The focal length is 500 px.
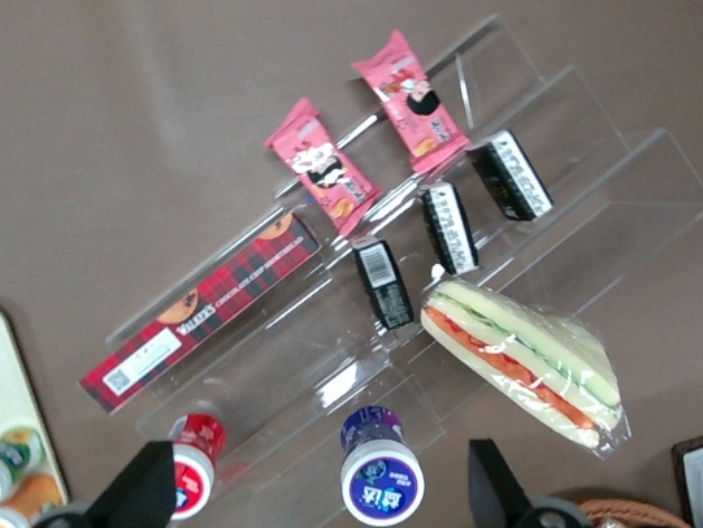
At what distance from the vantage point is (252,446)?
0.45 meters

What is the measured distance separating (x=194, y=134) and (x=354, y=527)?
475 mm

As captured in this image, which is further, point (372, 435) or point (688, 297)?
point (688, 297)

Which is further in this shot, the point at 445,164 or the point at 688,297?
the point at 688,297

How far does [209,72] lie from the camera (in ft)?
1.69

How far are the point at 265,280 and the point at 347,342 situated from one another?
0.15 meters

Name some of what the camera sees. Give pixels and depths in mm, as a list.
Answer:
- blue-capped cup (381, 475): 326 mm
- red-capped cup (194, 462): 383 mm

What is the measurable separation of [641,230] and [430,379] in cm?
29.0

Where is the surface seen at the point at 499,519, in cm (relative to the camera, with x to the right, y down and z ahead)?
(3.2, 5.5, 10.5)

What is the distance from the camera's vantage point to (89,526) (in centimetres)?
9.7

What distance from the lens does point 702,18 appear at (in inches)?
20.97

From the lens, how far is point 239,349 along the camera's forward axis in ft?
1.78

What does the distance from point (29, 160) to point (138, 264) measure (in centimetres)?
15.1

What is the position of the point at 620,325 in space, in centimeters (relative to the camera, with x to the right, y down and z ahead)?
(30.9, 7.1, 56.7)

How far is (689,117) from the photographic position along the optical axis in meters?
0.54

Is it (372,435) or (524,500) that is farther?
(372,435)

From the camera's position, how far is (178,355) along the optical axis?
437 mm

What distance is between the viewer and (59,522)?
0.315 feet
